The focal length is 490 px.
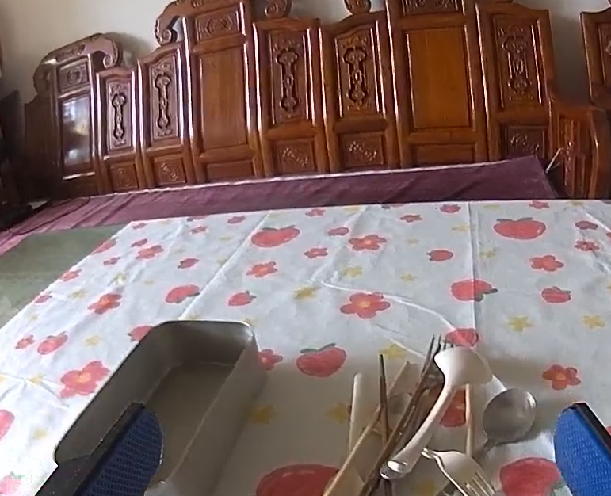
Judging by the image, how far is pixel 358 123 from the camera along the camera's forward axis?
4.781ft

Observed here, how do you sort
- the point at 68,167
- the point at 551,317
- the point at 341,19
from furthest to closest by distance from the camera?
the point at 68,167
the point at 341,19
the point at 551,317

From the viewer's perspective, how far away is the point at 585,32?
3.841 feet

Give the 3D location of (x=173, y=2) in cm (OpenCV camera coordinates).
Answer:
(-48.8, -87.8, 155.5)

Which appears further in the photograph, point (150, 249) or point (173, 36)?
point (173, 36)

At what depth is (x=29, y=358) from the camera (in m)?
0.577

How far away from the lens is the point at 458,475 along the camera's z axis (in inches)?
11.82

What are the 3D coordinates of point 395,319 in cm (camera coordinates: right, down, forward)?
(9.8, 7.8, 52.3)

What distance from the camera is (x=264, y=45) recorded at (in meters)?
1.506

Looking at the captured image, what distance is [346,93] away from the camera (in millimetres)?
1453

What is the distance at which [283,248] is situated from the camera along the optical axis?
29.43 inches

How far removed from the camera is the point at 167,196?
1570 mm

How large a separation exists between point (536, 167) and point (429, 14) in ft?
1.838

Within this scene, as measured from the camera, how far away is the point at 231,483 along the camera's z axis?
351 mm

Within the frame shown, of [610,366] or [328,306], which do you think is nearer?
[610,366]

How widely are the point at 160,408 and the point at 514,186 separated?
0.989 meters

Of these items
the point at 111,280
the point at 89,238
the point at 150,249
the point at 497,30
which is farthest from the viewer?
the point at 497,30

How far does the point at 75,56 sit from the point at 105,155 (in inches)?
17.86

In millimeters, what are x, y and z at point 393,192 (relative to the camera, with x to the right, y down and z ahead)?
(224, -144, 1234)

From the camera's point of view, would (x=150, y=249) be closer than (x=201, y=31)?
Yes

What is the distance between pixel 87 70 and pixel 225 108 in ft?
2.244

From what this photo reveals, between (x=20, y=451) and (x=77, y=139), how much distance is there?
1.716 metres

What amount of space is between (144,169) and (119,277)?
1086 mm
